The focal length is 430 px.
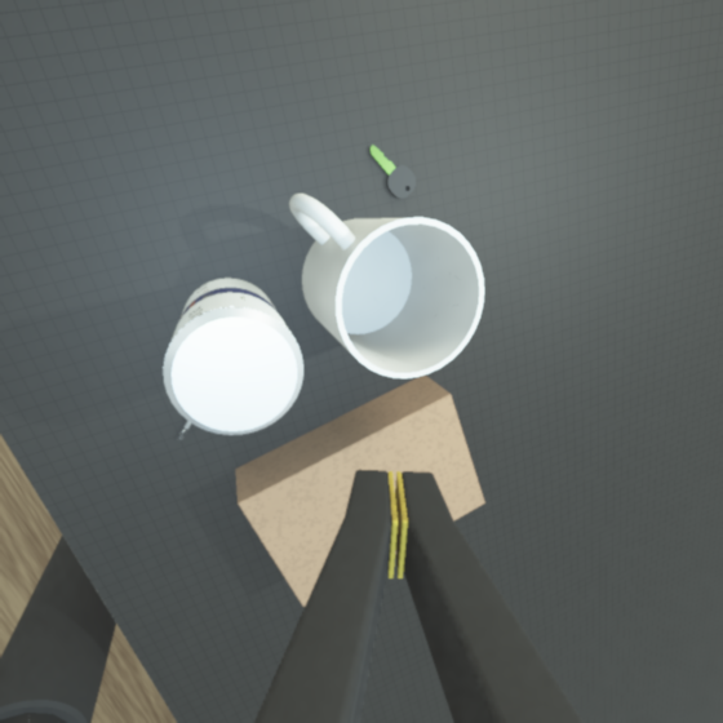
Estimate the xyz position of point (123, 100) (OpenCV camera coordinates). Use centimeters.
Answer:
(-14.4, -15.8, 25.8)

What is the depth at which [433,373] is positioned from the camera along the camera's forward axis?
0.38 meters

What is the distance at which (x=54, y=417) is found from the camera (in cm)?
29.9

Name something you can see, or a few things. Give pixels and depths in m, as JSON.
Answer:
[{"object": "can", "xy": [231, 360], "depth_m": 0.203}, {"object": "box", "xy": [325, 461], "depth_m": 0.319}, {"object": "key", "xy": [395, 174], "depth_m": 0.317}, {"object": "mug", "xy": [391, 288], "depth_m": 0.343}, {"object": "bolt", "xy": [183, 430], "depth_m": 0.325}]

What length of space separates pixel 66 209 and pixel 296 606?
0.38 metres

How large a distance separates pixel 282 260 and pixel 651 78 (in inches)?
13.79

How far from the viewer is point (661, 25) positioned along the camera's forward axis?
35.0cm

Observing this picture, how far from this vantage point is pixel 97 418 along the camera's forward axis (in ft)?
1.01

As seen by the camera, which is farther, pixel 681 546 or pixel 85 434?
pixel 681 546

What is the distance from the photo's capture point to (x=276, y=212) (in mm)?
303

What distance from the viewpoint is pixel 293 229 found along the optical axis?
0.31 metres

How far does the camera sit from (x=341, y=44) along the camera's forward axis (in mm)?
284

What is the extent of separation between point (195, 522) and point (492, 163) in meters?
0.38

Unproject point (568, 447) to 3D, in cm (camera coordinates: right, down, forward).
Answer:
(22.6, 9.4, 46.4)

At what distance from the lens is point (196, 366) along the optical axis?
198 millimetres

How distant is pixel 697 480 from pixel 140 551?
654 millimetres
